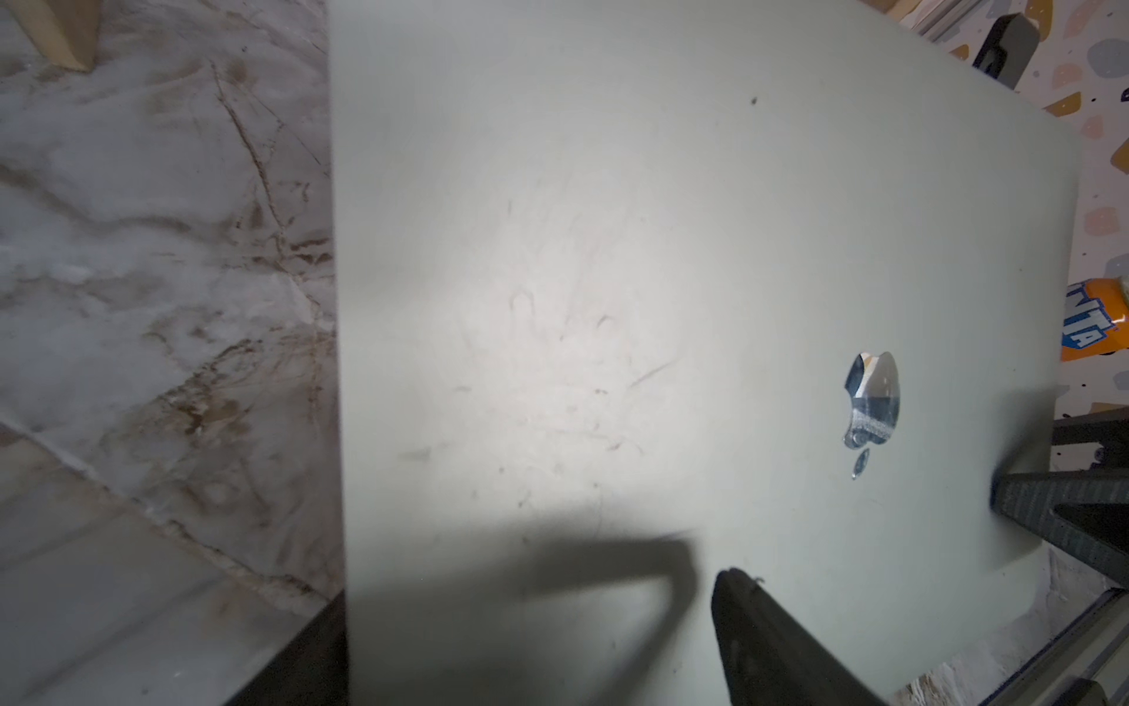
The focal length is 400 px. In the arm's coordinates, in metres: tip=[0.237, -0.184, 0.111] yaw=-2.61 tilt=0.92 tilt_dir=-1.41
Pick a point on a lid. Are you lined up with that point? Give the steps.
Lid: pixel (581, 274)
Going straight down, the gripper lands at: (558, 592)
Offset right in the image ~ -0.012 m, after correcting for the viewing angle (in raw pixels, the point is right of the landing spot)
Offset up in the image ~ 0.058 m
Image right, in the arm's axes = (cos(yaw), sin(yaw)) = (cos(-2.61), sin(-2.61)) = (-0.862, -0.507)
Image up, in the arm's axes = (-sin(yaw), cos(yaw)) = (0.507, -0.862)
Move = offset right * image right + offset up * image up = -0.012 * (-0.862, -0.507) + 0.058 * (0.507, -0.862) = (0.040, -0.044) m
New position = tip + move = (0.237, -0.184) + (0.040, -0.044) = (0.277, -0.228) m
Length of the move = sqrt(0.040**2 + (-0.044)**2) = 0.059 m
Lined up (within 0.02 m)? 0.059 >= 0.02, so no
